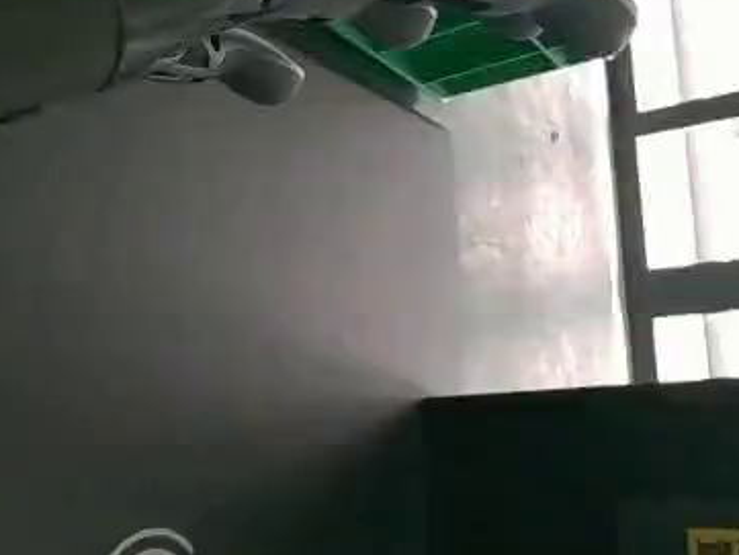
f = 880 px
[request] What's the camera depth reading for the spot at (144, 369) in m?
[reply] 0.243
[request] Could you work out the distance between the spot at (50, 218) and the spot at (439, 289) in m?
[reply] 0.222
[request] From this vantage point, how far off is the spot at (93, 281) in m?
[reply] 0.228
